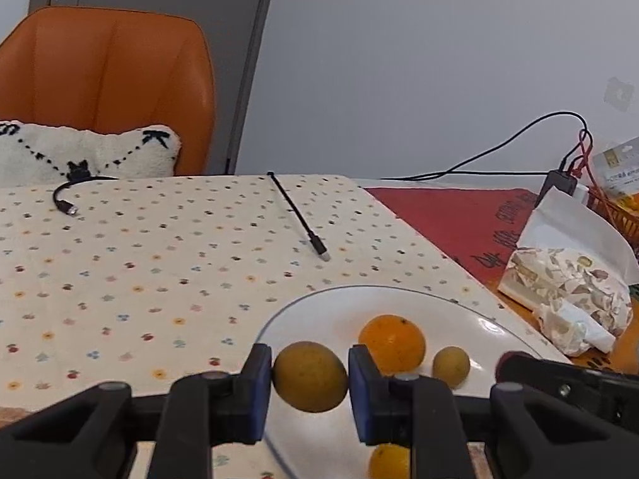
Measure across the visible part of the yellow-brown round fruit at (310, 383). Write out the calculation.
True size ≈ 2.2 cm
Endpoints: (310, 341), (310, 412)
Apparent size = 412 − 341 = 71 px
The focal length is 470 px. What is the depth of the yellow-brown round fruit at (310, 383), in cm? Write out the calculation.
Depth = focal length × true size ÷ apparent size = 470 × 2.2 ÷ 71 = 14.6 cm
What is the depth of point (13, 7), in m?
1.139
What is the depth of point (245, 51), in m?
1.692
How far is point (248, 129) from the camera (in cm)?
182.4
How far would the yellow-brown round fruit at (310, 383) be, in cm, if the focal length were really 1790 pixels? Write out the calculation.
Depth = focal length × true size ÷ apparent size = 1790 × 2.2 ÷ 71 = 55.5 cm
